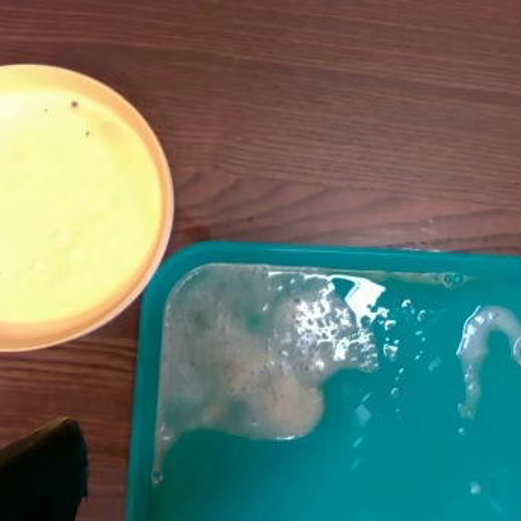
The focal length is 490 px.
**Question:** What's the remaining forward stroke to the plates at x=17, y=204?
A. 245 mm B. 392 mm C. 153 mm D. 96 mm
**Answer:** A

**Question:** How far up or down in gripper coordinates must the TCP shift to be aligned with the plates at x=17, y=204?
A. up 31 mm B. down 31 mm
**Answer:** B

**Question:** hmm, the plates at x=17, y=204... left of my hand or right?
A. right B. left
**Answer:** B

